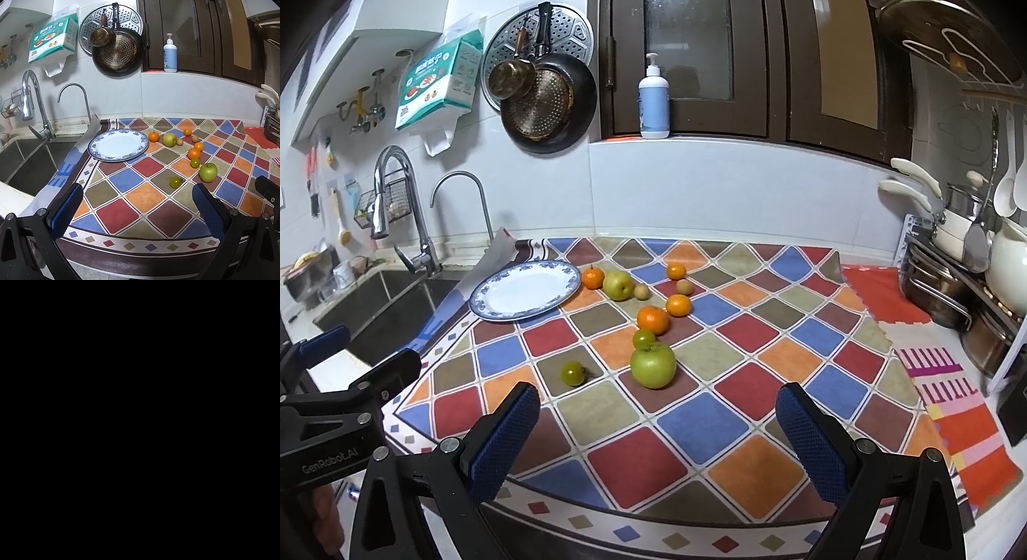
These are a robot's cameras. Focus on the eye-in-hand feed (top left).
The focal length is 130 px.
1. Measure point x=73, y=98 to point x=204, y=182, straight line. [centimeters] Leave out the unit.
66.7
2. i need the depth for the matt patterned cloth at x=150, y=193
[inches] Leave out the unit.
11.3
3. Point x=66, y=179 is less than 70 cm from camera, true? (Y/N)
Y
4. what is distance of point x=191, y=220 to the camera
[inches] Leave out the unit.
8.5
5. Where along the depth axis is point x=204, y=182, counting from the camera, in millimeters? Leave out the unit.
305
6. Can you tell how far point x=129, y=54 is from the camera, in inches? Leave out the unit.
17.6
